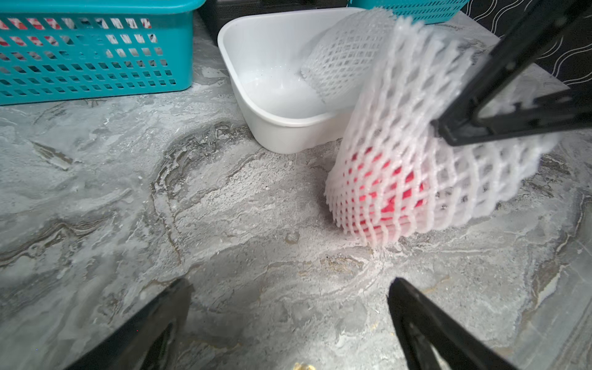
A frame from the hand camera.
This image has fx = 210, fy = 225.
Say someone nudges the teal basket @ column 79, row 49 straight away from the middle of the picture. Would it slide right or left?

left

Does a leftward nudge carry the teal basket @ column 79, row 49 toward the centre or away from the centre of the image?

away from the centre

